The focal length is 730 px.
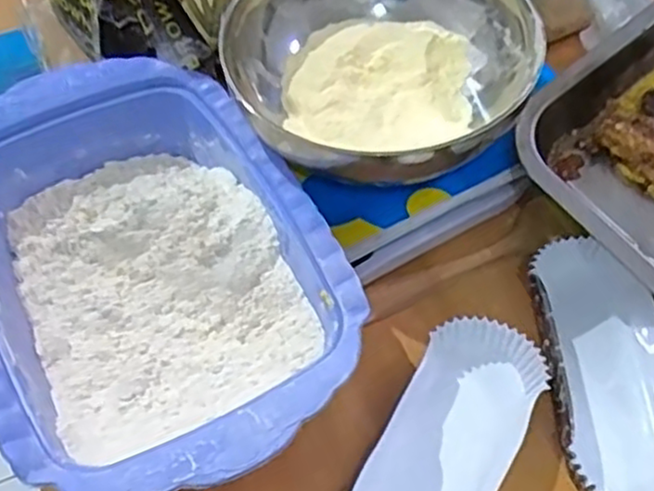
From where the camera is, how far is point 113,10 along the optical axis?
0.44m

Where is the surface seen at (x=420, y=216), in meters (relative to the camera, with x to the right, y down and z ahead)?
(0.053, -0.016, 0.412)

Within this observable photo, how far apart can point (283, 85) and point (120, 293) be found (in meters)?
0.16

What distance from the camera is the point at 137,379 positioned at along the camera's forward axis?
36.9 centimetres

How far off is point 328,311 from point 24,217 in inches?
8.26

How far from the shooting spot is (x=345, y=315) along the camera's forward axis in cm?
34.4

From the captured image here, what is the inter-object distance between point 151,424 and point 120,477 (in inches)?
2.14

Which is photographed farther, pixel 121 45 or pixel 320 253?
pixel 121 45

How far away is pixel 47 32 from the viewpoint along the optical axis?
58.6cm

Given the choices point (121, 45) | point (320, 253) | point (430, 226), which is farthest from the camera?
point (121, 45)

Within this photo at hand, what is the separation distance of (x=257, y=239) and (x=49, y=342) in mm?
123

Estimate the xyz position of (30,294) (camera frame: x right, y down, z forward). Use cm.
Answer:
(-16.5, 2.8, 40.6)

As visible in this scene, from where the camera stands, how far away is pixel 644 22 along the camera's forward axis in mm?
426

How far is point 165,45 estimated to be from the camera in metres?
0.48

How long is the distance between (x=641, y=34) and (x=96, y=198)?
0.34 metres

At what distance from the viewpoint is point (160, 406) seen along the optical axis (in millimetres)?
358

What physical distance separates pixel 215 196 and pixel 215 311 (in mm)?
66

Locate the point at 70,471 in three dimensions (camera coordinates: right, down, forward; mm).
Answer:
(-107, 94, 300)

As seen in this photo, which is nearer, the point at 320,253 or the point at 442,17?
the point at 320,253

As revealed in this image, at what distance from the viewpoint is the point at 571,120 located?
427 millimetres

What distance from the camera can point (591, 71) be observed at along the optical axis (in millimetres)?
420

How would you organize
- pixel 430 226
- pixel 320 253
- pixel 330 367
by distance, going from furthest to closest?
1. pixel 430 226
2. pixel 320 253
3. pixel 330 367
